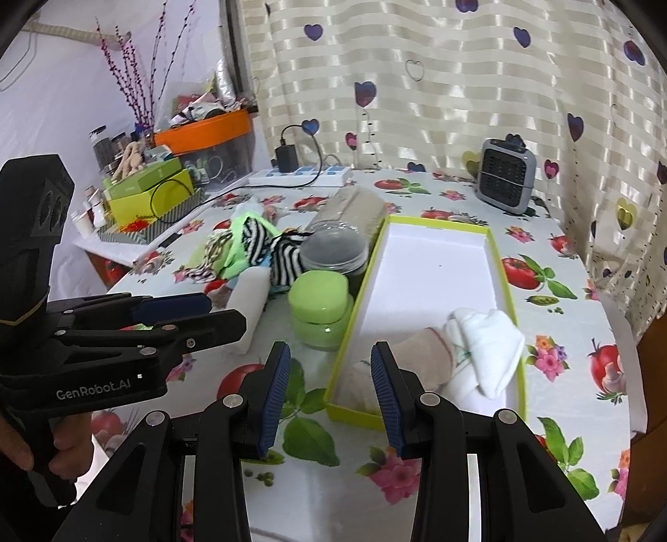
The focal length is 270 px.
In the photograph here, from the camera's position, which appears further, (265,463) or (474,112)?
(474,112)

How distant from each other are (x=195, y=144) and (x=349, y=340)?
0.65 metres

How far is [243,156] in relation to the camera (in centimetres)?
74.7

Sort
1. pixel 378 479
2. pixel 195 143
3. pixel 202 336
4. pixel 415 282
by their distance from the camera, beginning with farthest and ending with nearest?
pixel 195 143 > pixel 415 282 > pixel 378 479 > pixel 202 336

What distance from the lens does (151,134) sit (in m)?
0.67

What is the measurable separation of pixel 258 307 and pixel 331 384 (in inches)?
4.92

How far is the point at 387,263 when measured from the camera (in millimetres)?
332

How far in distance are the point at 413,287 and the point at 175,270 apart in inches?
14.27

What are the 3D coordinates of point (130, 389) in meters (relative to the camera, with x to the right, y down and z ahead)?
(-0.075, 0.043, 0.070)

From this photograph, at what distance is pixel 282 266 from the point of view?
285mm

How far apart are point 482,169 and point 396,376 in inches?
19.77

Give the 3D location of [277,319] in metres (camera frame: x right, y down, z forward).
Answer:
(-0.061, 0.052, 0.280)

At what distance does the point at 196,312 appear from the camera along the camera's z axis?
17.2 cm

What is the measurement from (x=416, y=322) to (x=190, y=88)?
828mm

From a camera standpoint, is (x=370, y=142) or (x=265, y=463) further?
(x=370, y=142)

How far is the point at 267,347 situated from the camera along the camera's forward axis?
0.25 metres

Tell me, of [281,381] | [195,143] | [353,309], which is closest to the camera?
[281,381]

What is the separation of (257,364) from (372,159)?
0.58 metres

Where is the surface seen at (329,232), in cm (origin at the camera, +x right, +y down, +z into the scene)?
(-0.5, -4.3, 29.2)

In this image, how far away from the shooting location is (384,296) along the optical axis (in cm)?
28.7

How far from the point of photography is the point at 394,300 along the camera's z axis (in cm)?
28.0

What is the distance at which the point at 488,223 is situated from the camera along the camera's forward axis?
0.40 m

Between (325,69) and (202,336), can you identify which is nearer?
(202,336)
